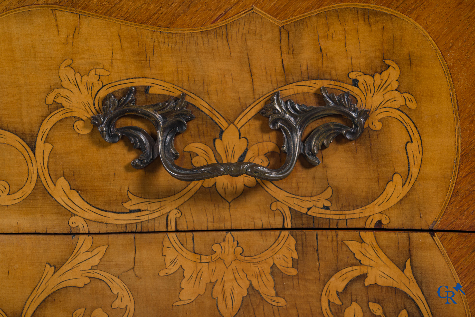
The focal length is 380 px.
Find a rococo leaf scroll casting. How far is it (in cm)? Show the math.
Position in the image: (276, 115)
Opposite edges: (101, 134), (361, 130)
Apparent size = sqrt((361 - 101)**2 + (134 - 130)**2) = 260 px
Actual size ~ 16.0 cm
Depth = focal length * actual size / apparent size = 380 * 16.0 / 260 = 23.4 cm
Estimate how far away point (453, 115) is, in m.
0.240
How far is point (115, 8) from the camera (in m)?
0.237
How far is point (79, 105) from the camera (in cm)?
23.8
